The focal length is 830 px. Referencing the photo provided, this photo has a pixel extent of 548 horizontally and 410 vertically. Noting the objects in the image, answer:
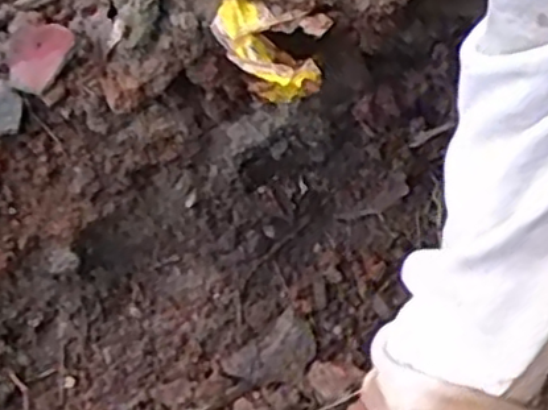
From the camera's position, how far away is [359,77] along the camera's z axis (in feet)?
1.965

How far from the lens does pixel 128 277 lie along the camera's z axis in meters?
0.663

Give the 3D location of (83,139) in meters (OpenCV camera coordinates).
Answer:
(-0.130, -0.047, 0.588)

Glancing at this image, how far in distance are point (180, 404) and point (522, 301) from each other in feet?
1.159

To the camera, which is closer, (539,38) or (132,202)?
(539,38)

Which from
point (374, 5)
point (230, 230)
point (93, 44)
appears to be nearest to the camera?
point (374, 5)

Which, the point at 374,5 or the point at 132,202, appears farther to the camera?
the point at 132,202

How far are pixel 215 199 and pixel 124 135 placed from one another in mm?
89

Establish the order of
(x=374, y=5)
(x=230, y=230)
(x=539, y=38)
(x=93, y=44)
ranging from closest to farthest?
(x=539, y=38) → (x=374, y=5) → (x=93, y=44) → (x=230, y=230)

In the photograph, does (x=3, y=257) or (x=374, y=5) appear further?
(x=3, y=257)

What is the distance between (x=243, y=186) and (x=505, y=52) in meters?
0.336

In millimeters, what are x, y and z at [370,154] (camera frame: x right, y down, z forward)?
(75, -40, 647)

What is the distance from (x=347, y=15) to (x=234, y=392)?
307mm

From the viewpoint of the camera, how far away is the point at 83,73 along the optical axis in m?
0.580

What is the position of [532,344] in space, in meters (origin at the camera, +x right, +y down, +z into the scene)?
(0.113, 0.061, 0.368)

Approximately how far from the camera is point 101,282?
0.655 metres

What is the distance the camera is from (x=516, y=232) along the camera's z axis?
0.342 metres

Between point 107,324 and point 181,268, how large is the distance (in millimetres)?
69

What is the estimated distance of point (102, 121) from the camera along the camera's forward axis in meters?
0.578

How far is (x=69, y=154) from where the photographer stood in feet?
1.942

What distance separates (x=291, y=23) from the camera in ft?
1.568

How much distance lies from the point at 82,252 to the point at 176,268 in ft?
0.250

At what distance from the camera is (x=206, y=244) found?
0.657m
